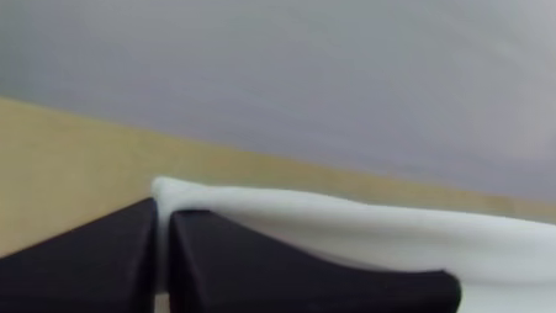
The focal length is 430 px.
Checking: how far is the spot at [437, 89] from the spot at [294, 100]? [m] Roughly is fine. Just the number.
Answer:
0.14
From the camera, how far is the spot at [459, 130]? [m] Roughly is fine. Just the number.
Answer:
0.43
distance camera the spot at [250, 59]
[m] Roughly is fine. Just the number.
Answer:
0.33
